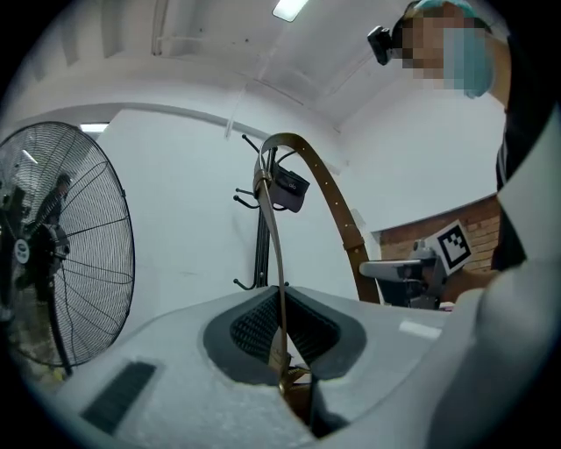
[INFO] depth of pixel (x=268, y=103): 116.4 centimeters
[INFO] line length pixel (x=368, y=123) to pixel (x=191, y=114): 212.0 centimeters
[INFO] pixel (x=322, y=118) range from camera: 168.6 centimeters
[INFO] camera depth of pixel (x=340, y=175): 150.8 centimeters
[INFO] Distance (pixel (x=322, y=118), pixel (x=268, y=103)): 97.6 centimeters
